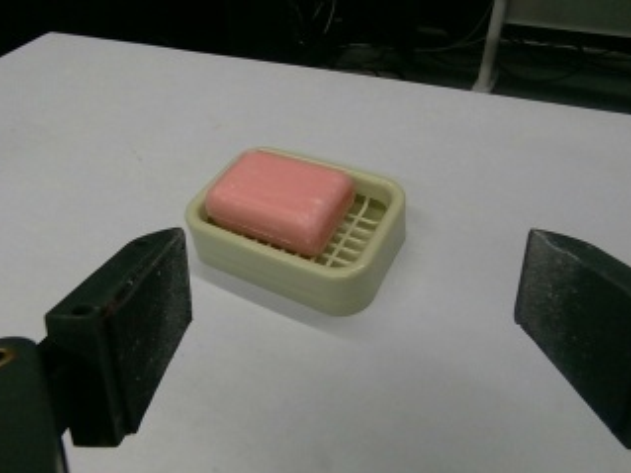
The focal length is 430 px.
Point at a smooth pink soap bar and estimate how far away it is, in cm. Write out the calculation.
Pixel: (279, 198)
Edge pixels: (220, 178), (340, 219)
Span in the image = sqrt((340 - 220)^2 + (219 - 178)^2) = 127 px
Real span: about 7.6 cm
Depth = focal length * real span / span in the image = 430 * 7.6 / 127 = 25.7 cm
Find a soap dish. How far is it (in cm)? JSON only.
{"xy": [331, 282], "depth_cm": 22.1}
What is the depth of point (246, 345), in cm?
23.4
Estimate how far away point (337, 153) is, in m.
0.340
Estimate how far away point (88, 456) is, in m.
0.202
